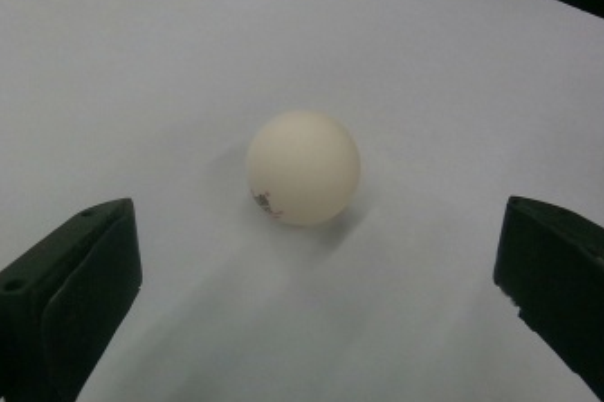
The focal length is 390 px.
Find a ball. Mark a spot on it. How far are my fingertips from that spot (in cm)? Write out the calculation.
Where the fingertips would meet: pixel (313, 211), depth ≈ 11.2 cm
Ball: pixel (303, 168), depth ≈ 12.2 cm
Forward = object depth − fingertip depth = 12.2 − 11.2 = 1.0 cm
Right of the fingertips ≈ -0.2 cm
Down from the fingertips ≈ -1.3 cm
Straight-line distance = √(forward² + right² + down²) = √(1.0² + (-0.2)² + (-1.3)²) = 1.7 cm
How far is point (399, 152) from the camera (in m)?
0.177
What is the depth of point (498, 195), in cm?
16.7
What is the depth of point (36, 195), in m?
0.144
